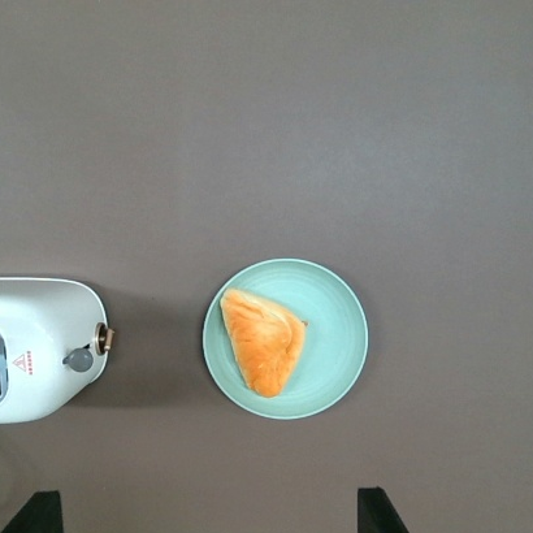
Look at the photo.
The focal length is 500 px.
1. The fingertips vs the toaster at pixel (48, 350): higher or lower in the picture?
lower
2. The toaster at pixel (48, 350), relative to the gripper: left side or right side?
left
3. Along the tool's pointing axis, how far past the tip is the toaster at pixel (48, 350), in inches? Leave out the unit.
12.6
